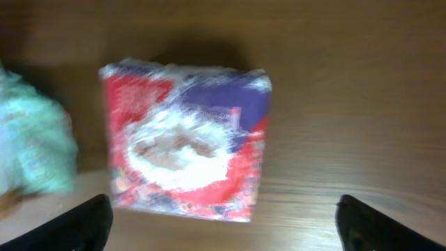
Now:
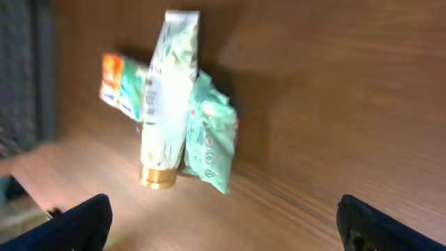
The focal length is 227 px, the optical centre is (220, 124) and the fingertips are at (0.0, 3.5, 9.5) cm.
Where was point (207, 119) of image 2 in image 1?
[17, 121]
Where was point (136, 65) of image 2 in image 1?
out of view
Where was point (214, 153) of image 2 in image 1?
[45, 152]
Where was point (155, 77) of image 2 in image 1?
out of view
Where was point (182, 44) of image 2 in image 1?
out of view
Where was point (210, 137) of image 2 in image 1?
[35, 137]
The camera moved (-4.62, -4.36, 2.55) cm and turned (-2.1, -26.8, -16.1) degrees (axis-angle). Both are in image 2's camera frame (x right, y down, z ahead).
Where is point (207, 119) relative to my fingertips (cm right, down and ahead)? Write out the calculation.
Same point in image 1: (17, 121)
Lens distortion: small
Without the rotation = (17, 121) rotated by (2.1, 26.8, 16.1) degrees = (165, 83)
Disparity in x = 165 − 207 = -42 px
Pixels from centre = 165 − 220 = -55 px
Depth = (focal length × move right − pixels from centre × move ahead) / disparity = (227 × (-4.62) − (-55) × 2.55) / (-42) = (-1048.74 − (-140.25)) / (-42) = -908.49 / (-42) = 21.6 cm
Right of the camera = (x − centre x) × depth / focal length = (207 − 220) × 21.6 / 227 = -1.2 cm
Down from the camera = (y − centre y) × depth / focal length = (119 − 124) × 21.6 / 227 = -0.5 cm
From the fingertips = (right, down, depth) − fingertips = (-1.2, -0.5, 21.6) − (0.0, 3.5, 9.5) = (-1.2, -4.0, 12.1) cm
Would closing now pinch that exact spot? no
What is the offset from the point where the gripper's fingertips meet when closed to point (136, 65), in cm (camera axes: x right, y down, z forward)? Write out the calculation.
Same point in image 1: out of view, so can't triangulate
Estimated depth ≈ 29.9 cm
Right of the camera = (x − centre x) × depth / focal length = (136 − 220) × 29.9 / 227 = -11.1 cm
Down from the camera = (y − centre y) × depth / focal length = (65 − 124) × 29.9 / 227 = -7.8 cm
From the fingertips = (right, down, depth) − fingertips = (-11.1, -7.8, 29.9) − (0.0, 3.5, 9.5) = (-11.1, -11.3, 20.4) cm
Would closing now pinch that exact spot? no
